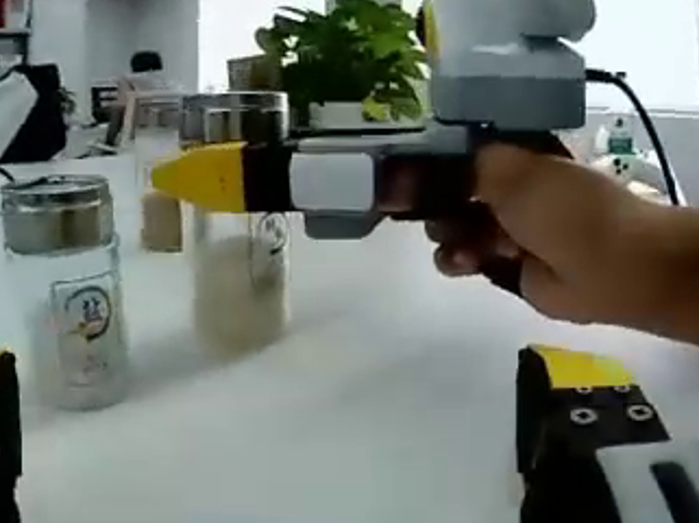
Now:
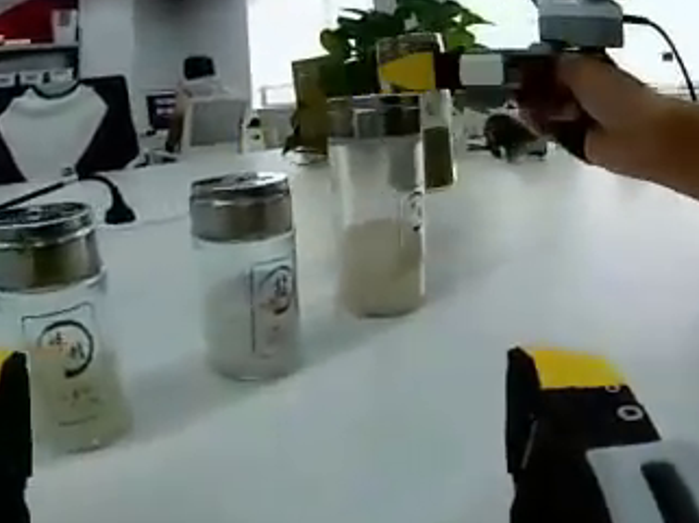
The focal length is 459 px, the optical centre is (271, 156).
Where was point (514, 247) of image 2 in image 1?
[420, 270]
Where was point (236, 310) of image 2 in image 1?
[44, 329]
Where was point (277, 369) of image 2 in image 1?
[96, 399]
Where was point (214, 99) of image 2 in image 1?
[157, 94]
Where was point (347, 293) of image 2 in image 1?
[200, 314]
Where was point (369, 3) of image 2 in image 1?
[316, 5]
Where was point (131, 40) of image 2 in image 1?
[82, 30]
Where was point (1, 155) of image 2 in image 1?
out of view
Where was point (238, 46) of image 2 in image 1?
[188, 42]
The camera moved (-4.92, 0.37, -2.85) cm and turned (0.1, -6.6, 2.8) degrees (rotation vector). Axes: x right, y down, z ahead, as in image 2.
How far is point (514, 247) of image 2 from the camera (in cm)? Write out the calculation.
In image 1: (420, 270)
Lens distortion: too large to triangulate
Depth by eye ≈ 32.9 cm
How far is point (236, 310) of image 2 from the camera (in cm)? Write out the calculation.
In image 1: (44, 329)
Lens distortion: too large to triangulate
Depth by eye ≈ 18.4 cm
